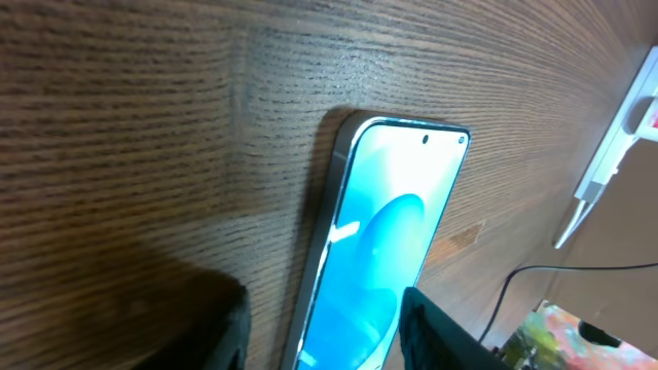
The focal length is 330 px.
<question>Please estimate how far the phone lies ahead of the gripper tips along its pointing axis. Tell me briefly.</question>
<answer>Estimated 1 inch.</answer>
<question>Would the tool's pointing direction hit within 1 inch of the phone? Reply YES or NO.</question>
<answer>NO</answer>
